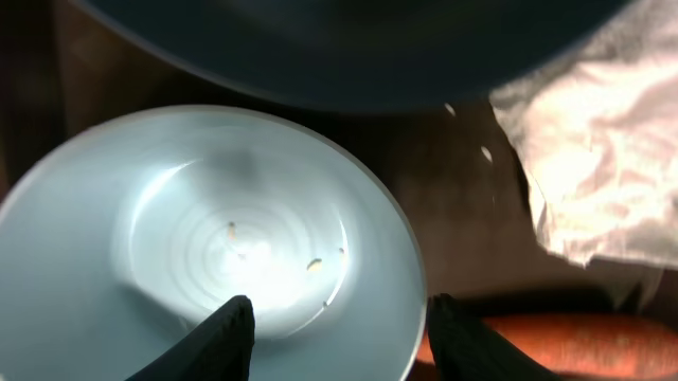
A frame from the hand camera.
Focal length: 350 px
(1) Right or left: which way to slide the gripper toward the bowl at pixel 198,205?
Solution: From what I can see, left.
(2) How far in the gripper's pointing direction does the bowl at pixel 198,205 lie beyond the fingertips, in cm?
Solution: About 4.3cm, forward only.
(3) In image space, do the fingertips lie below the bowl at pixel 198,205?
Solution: Yes.
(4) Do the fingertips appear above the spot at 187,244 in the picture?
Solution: No.
